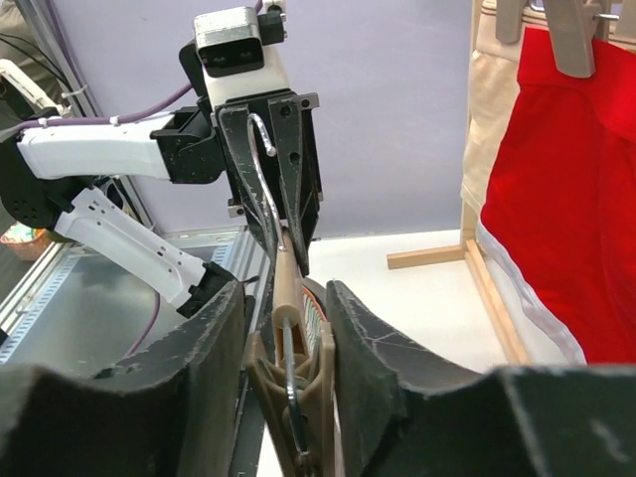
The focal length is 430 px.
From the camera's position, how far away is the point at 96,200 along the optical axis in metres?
0.544

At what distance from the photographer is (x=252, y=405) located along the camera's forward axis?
1.993 feet

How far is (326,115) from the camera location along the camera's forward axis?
0.758 metres

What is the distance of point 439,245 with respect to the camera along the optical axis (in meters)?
0.784

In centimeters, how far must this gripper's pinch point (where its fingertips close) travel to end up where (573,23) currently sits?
20.1

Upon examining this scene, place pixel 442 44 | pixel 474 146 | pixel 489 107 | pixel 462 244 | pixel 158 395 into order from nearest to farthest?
pixel 158 395
pixel 489 107
pixel 474 146
pixel 442 44
pixel 462 244

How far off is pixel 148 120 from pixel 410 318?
467 mm

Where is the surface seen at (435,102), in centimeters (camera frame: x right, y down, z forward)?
(19.5, -22.6, 73.1)

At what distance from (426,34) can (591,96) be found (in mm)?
482

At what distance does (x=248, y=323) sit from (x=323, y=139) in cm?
35.4

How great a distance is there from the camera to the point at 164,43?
68.9 centimetres

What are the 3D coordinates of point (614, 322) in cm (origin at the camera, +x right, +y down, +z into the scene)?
(19.3, 5.5, 29.3)

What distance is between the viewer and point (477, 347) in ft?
2.023

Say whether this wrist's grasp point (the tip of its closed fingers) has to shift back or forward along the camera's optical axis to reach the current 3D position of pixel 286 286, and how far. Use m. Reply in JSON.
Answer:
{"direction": "forward", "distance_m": 0.028}

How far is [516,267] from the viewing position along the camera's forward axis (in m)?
0.360

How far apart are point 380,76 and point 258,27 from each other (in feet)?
1.556

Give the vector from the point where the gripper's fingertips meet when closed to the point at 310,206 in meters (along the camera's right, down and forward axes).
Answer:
(0.006, -0.042, 0.177)

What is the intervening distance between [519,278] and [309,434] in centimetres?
29.6

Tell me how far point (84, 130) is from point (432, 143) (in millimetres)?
564

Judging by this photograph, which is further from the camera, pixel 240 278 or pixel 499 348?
pixel 240 278

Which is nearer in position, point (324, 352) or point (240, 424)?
point (324, 352)

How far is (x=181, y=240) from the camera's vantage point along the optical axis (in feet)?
3.049

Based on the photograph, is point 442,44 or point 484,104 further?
point 442,44

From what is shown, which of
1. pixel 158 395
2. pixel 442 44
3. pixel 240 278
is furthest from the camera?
pixel 240 278

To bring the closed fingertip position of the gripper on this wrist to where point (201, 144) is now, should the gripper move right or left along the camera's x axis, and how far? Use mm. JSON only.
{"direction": "left", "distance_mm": 100}

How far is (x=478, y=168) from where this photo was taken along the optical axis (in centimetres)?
42.3

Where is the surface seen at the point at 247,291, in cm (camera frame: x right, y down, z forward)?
(-12.9, 9.7, 77.7)
